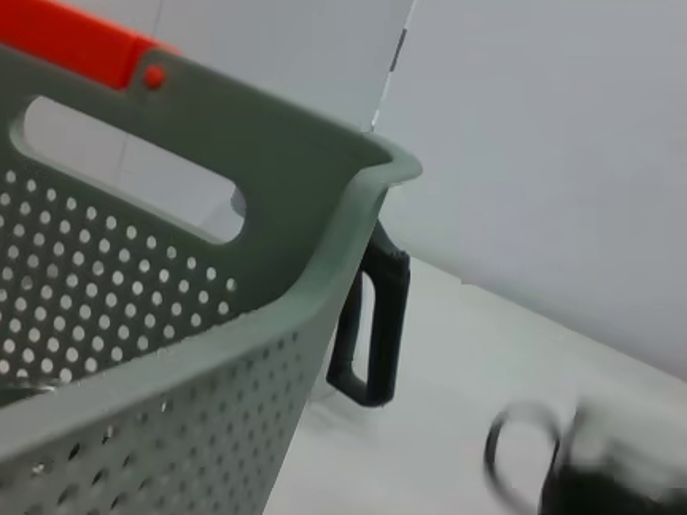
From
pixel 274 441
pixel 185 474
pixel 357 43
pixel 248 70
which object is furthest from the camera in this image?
pixel 357 43

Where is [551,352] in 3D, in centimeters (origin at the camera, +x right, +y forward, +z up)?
(17.6, 82.1, -8.0)

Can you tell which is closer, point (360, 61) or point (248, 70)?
point (248, 70)

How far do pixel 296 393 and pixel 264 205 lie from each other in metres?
0.082

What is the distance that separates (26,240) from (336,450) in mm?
214

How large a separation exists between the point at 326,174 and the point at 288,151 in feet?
0.059

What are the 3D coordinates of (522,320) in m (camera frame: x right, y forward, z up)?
(0.162, 0.877, -0.057)

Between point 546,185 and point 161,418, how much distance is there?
2.420 ft

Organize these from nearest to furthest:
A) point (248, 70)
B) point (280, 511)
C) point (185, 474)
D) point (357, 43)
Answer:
point (185, 474)
point (280, 511)
point (248, 70)
point (357, 43)

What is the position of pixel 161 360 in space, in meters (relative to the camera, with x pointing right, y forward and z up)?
(-0.039, 0.207, -0.022)

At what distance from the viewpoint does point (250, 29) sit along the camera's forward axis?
706 millimetres

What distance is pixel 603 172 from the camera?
2.917 feet

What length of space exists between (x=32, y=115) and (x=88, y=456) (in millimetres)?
398

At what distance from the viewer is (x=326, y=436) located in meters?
0.546

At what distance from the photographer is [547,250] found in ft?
3.017

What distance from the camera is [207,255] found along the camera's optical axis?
0.374 metres

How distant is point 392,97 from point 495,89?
0.336 feet

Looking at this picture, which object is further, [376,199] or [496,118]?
[496,118]

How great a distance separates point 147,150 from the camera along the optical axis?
655 mm

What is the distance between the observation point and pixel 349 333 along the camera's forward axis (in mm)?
556

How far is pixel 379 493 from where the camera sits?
1.657 ft

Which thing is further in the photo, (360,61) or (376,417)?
(360,61)

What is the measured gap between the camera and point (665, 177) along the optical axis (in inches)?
34.27
